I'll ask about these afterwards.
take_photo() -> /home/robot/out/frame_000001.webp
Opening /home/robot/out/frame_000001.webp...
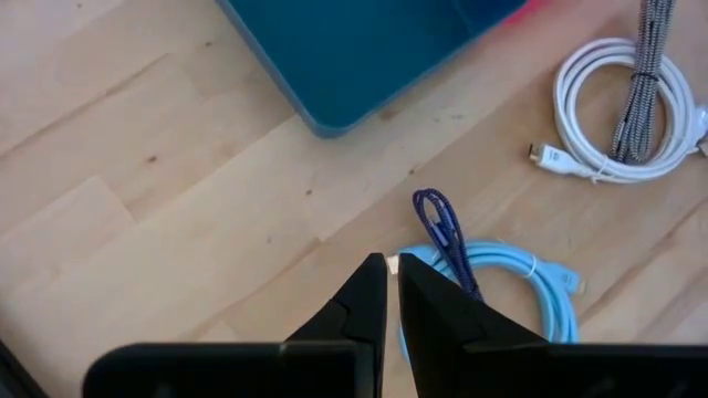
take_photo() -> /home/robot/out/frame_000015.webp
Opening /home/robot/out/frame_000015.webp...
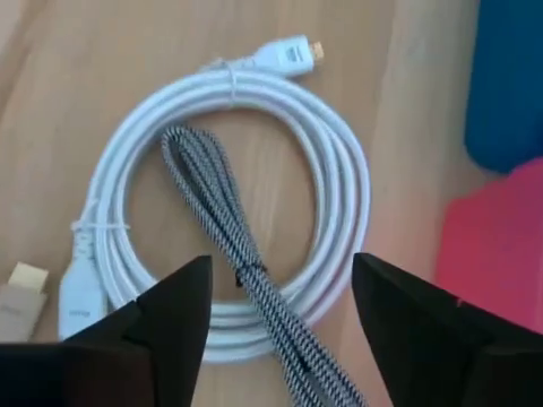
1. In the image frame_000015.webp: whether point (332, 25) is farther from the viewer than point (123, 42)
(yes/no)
yes
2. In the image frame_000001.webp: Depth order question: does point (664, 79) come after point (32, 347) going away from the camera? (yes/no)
yes
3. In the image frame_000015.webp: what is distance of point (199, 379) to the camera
170 millimetres
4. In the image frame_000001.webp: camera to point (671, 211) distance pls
329 millimetres
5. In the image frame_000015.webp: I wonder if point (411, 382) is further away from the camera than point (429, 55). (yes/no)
no
